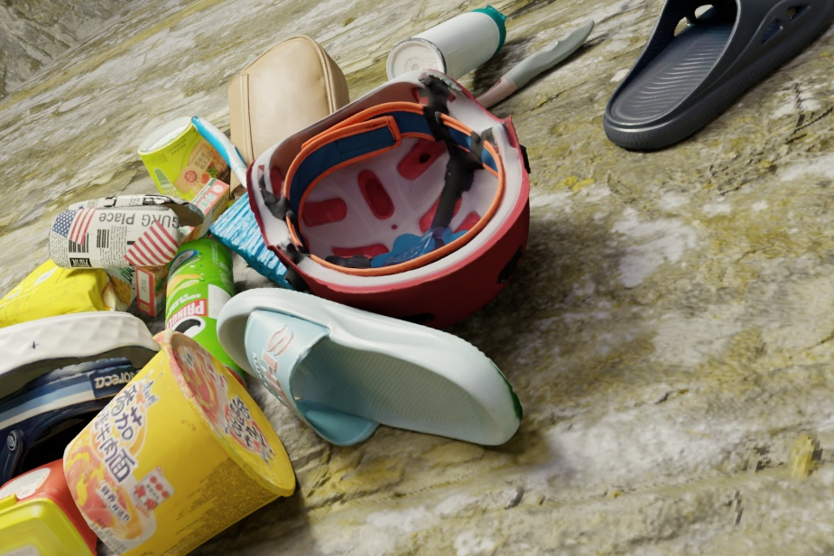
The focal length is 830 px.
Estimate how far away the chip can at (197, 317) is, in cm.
76.4
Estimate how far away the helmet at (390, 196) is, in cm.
65.6
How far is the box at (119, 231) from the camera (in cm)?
85.5
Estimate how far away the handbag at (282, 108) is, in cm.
95.4
